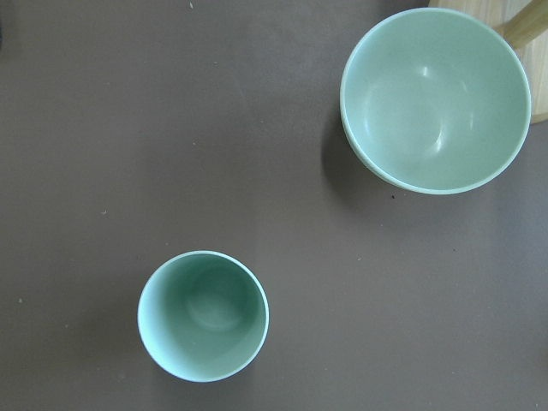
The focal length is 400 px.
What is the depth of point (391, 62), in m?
0.312
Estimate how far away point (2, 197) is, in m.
0.320
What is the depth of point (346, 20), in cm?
33.9
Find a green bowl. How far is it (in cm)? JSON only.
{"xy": [437, 94], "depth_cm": 32.0}
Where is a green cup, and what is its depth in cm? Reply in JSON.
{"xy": [202, 312], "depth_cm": 31.4}
